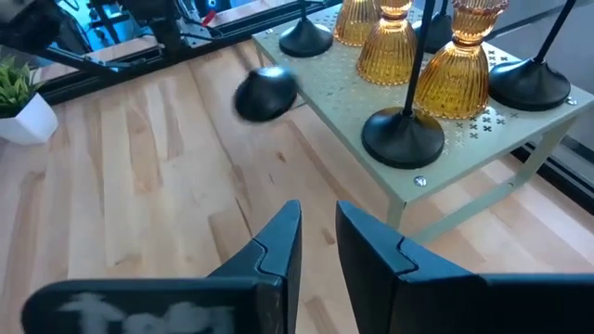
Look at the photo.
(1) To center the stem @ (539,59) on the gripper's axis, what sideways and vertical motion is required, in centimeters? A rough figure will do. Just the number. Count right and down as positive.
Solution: (20, -5)
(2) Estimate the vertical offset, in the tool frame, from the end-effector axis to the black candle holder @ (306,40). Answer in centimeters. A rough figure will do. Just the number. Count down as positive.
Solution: -7
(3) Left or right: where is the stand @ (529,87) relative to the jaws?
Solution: right
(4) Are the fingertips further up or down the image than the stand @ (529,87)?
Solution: down
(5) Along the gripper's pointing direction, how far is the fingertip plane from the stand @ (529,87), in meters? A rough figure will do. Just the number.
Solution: 0.18
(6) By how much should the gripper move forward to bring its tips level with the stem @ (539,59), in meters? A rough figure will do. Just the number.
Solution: 0.18
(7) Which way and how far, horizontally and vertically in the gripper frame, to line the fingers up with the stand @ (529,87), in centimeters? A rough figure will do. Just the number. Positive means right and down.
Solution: (20, -3)
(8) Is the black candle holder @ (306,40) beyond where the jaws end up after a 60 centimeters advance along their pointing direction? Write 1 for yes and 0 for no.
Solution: 0
